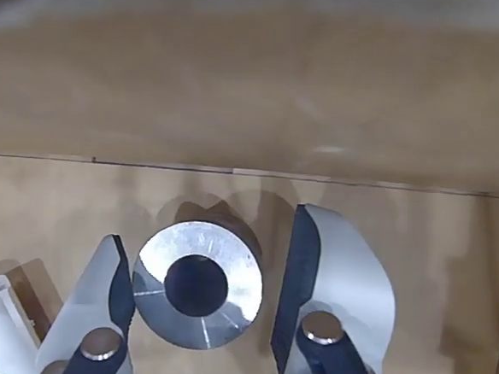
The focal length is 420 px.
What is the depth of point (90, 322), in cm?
10.0
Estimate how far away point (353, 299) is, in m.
0.095
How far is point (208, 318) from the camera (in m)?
0.114
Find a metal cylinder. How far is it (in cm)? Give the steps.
Location: (195, 275)
Edges: (197, 219), (197, 348)
Size in the image = 348 - 219 = 129 px
True size ≈ 3.5 cm
Distance from the camera = focal length × true size / size in the image = 420 × 3.5 / 129 = 11.4 cm
